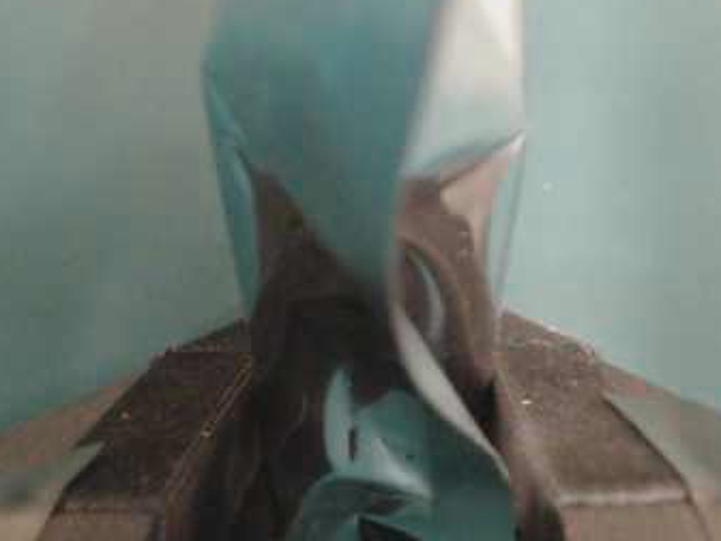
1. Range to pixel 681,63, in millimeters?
194 millimeters.
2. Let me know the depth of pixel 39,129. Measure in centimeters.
17.9 centimeters.
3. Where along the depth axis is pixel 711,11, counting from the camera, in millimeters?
197 millimeters.
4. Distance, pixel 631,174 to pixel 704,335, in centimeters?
2.4 centimeters.
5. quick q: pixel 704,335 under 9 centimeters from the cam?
Nope.
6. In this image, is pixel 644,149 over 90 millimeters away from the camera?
Yep.
